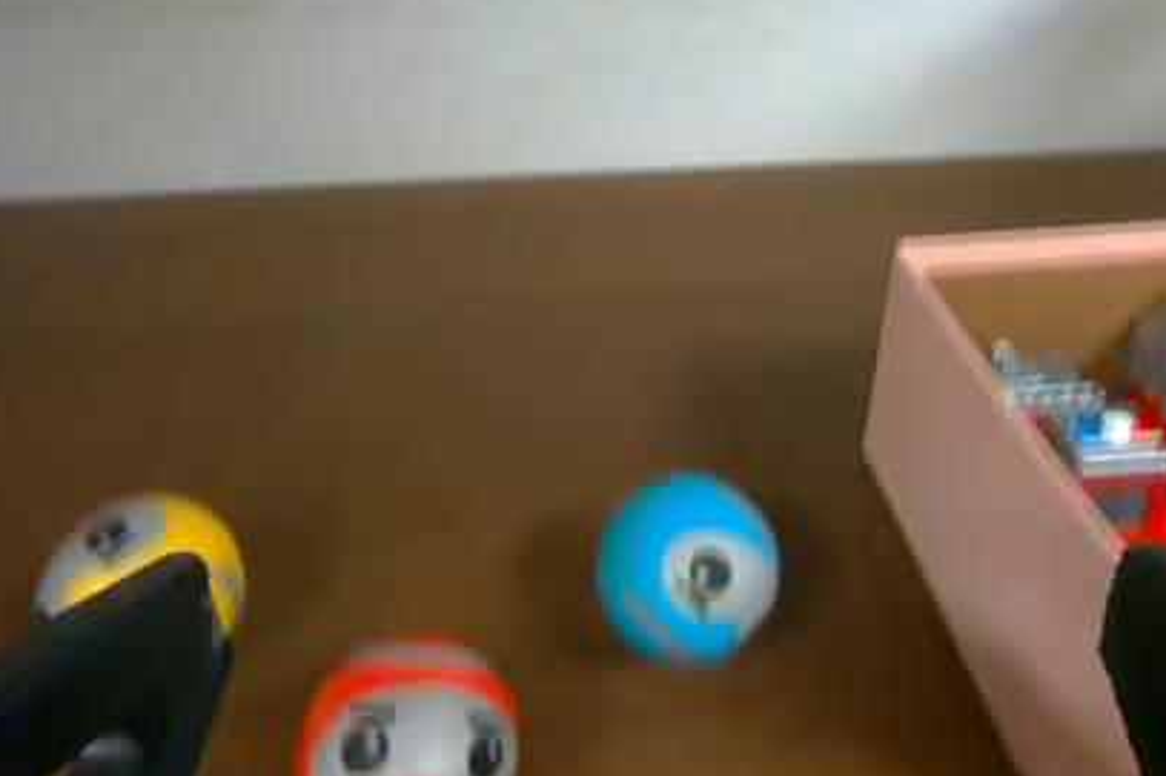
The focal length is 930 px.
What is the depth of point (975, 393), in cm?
29.2
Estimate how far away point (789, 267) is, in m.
0.531
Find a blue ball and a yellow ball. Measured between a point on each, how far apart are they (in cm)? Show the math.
Blue ball: at (686, 568), depth ≈ 28.0 cm
Yellow ball: at (144, 528), depth ≈ 28.1 cm
Offset in the image plane ≈ 16.5 cm
Depth offset = 28.1 − 28.0 = 0.1 cm
Distance = √(offset in the image plane² + depth offset²) = √(16.5² + 0.1²) = 16.5 cm
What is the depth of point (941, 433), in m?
0.320
